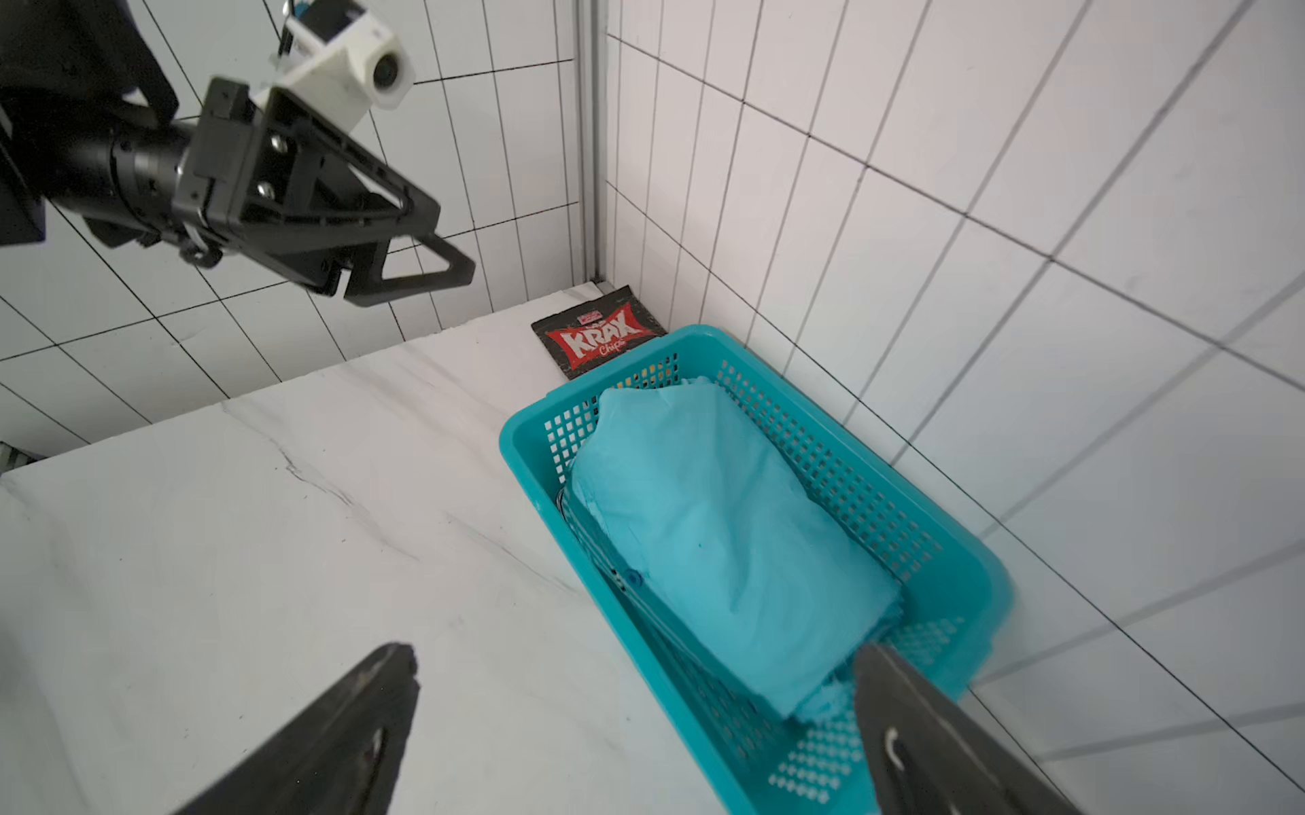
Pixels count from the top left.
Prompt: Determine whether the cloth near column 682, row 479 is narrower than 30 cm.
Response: yes

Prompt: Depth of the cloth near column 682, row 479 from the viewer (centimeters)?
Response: ~37.3 cm

